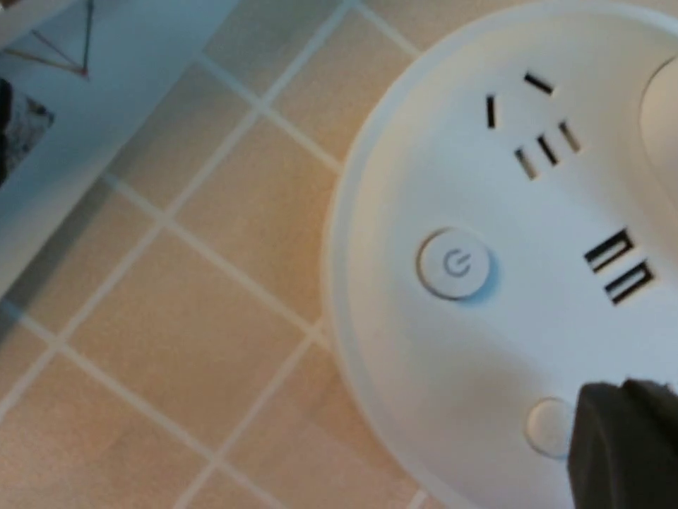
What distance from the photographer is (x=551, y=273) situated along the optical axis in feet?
0.45

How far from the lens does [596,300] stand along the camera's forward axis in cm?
13.9

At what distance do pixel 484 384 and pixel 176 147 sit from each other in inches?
3.71

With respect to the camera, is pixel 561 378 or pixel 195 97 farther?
pixel 195 97

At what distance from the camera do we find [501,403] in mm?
135

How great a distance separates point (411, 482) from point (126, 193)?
0.10 m

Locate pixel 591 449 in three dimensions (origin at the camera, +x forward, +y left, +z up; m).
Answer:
(0.107, -0.043, -0.033)

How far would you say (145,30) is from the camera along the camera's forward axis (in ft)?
0.54

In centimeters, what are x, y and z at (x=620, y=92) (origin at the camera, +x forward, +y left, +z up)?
(14.3, -6.4, 3.7)

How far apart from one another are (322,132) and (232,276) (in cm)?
4.4

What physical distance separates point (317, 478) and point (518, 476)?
2.02 inches

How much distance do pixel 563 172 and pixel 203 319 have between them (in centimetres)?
9.2

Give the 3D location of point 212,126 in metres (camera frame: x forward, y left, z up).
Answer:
(0.164, 0.032, 0.032)

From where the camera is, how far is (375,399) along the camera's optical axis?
136mm

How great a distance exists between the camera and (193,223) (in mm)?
162

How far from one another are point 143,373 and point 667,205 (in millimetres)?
129

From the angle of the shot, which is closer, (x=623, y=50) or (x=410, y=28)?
(x=623, y=50)

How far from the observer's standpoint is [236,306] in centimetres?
16.1

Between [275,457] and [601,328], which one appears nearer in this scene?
[601,328]

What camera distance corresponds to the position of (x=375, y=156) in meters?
0.14

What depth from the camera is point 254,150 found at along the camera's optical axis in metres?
0.17
